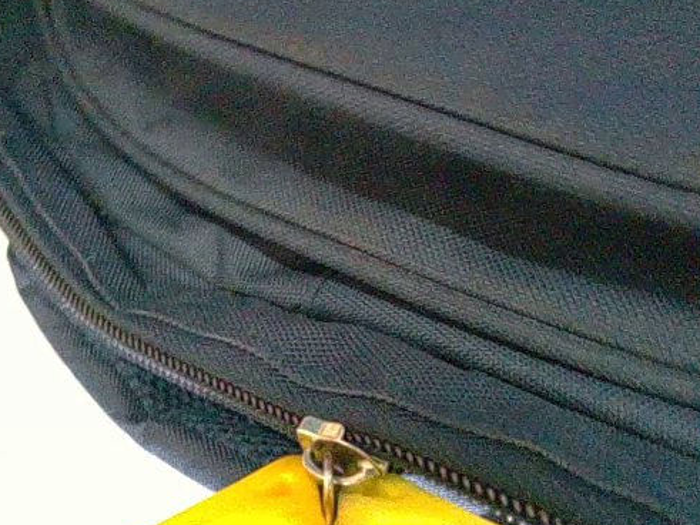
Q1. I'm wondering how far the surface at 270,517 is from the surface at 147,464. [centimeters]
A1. 17.4 centimeters

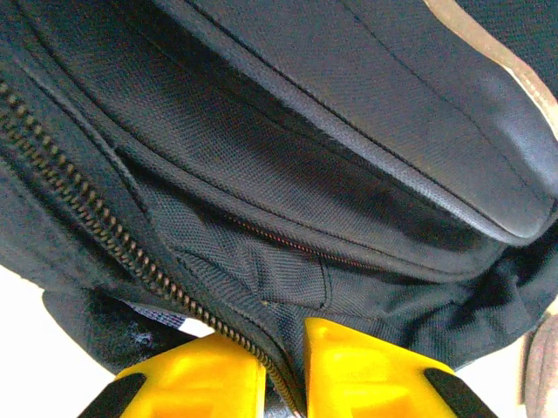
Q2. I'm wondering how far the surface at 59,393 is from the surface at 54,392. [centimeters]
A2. 0.2 centimeters

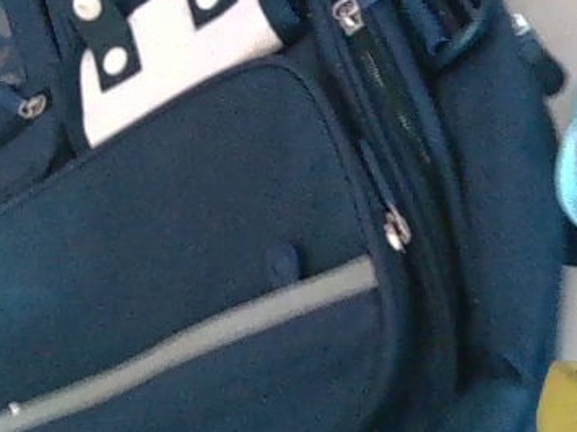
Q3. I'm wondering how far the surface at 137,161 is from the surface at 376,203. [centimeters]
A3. 11.0 centimeters

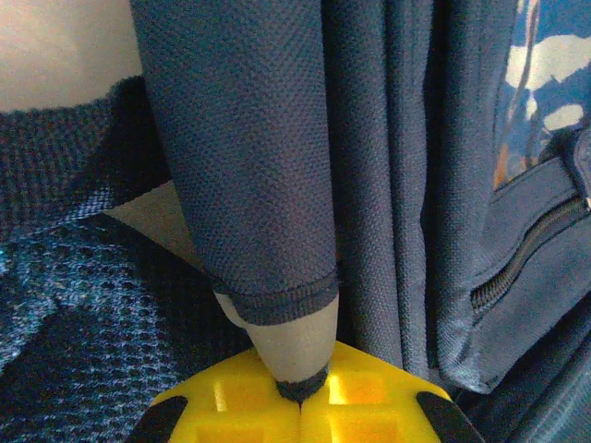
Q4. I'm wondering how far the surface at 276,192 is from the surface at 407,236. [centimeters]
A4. 5.2 centimeters

